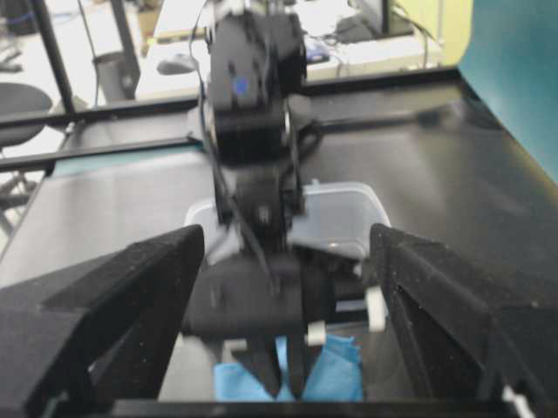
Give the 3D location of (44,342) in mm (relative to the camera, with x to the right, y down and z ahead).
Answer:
(-33, 18, 80)

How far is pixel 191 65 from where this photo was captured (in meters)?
1.175

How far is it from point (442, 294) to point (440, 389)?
0.025m

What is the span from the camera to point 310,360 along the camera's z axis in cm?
37.2

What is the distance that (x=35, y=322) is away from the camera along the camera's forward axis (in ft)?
0.272

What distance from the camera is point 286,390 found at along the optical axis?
1.288 ft

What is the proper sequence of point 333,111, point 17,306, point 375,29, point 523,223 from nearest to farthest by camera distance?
point 17,306 < point 523,223 < point 333,111 < point 375,29

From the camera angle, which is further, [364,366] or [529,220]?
[529,220]

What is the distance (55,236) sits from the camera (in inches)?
25.68

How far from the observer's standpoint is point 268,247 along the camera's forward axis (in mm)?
368

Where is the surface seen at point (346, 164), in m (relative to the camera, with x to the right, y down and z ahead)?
(0.092, -0.069, 0.737)

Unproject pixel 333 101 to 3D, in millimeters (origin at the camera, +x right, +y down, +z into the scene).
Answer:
(90, -180, 880)

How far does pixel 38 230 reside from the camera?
26.12 inches

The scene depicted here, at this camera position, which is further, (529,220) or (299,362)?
(529,220)

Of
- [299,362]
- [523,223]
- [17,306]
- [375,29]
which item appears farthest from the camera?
[375,29]

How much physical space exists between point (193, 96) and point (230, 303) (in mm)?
627

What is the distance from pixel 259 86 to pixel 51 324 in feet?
0.933

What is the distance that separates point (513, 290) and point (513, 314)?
0.011 meters

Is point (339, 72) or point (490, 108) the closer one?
point (490, 108)

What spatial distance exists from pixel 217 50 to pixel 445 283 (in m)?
0.289

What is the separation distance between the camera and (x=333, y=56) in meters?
1.172

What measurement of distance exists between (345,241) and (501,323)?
1.703 ft

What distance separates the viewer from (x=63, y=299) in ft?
0.300
